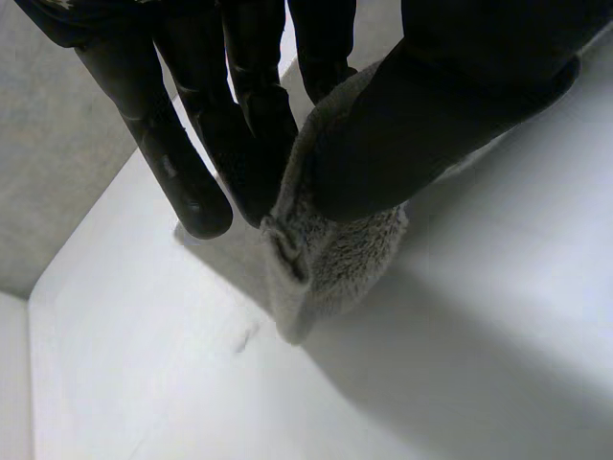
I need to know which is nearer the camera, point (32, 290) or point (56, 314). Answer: point (56, 314)
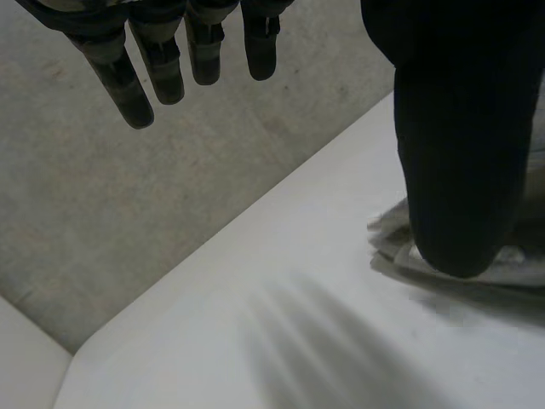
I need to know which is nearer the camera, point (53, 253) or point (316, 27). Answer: point (53, 253)
